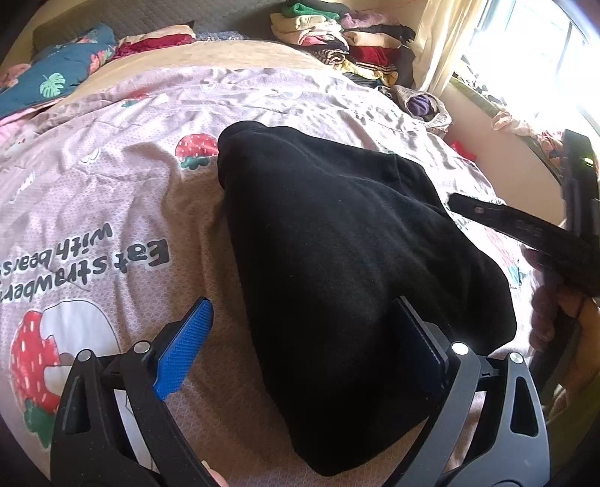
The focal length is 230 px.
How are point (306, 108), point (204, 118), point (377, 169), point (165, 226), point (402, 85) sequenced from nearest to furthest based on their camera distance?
point (165, 226)
point (377, 169)
point (204, 118)
point (306, 108)
point (402, 85)

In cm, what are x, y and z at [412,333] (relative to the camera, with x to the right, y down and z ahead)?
(4.7, 3.9, 8.2)

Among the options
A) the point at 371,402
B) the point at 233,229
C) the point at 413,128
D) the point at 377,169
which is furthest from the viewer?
the point at 413,128

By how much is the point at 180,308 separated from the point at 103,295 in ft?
0.218

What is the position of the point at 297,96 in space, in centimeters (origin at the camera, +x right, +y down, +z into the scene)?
(-0.4, -28.1, 39.3)

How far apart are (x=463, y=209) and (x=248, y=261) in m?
0.181

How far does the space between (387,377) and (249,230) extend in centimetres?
10.2

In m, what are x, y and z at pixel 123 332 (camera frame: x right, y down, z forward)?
(-0.115, 0.061, 0.109)

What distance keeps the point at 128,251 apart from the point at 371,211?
18.0cm

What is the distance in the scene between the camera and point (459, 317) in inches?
4.42

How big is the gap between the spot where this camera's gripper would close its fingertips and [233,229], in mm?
59

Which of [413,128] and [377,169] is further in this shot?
[413,128]

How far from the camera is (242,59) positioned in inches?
25.14

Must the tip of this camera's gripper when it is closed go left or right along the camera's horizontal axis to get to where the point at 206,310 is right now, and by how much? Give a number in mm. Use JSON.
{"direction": "left", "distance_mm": 47}

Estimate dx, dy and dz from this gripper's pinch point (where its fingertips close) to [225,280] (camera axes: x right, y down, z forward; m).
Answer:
(-0.048, -0.007, 0.016)

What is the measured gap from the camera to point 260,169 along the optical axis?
5.63 inches

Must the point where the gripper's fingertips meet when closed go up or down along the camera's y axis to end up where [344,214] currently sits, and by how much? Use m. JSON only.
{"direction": "up", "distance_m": 0.049}

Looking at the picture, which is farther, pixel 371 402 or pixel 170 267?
pixel 170 267

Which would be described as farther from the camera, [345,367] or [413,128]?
[413,128]

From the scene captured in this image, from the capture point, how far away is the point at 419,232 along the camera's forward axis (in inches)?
5.83

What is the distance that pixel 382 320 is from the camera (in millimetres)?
98

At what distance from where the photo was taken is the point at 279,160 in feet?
0.501

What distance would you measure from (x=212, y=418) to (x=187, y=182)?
0.193 metres

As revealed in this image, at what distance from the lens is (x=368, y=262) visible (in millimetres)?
115

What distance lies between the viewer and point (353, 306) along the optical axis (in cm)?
9.8

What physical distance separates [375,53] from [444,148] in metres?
1.310

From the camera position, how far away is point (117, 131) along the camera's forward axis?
0.229 metres
